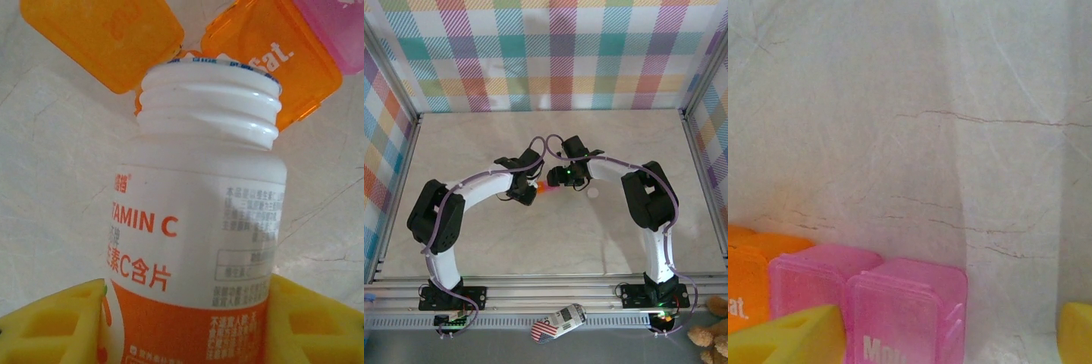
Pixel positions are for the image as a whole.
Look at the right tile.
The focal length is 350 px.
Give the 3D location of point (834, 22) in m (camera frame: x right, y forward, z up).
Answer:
(-0.024, 0.116, 0.052)

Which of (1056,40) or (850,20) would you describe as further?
(850,20)

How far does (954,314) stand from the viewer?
8.9 centimetres

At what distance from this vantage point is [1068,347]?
0.271ft

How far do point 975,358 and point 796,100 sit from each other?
0.104 meters

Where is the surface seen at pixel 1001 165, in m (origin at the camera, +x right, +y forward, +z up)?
(0.025, 0.093, 0.004)

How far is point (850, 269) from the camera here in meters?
0.095

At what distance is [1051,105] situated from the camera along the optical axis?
3.38 inches

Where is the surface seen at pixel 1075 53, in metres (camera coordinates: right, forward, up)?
(0.041, 0.082, 0.032)

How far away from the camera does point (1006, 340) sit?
0.096 meters

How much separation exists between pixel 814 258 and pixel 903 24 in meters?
0.073

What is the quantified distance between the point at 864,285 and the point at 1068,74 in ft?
0.243

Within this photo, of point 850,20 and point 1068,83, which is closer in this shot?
point 1068,83

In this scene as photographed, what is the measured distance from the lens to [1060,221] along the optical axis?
0.284 feet

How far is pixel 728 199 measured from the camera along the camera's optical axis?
0.148 m

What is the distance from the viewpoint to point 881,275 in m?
0.089

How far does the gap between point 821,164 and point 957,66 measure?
0.057 meters

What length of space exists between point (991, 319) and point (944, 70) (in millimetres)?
73

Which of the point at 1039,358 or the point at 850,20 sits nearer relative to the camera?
the point at 1039,358

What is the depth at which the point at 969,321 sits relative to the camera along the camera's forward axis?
3.97 inches

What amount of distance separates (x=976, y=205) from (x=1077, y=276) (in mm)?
33
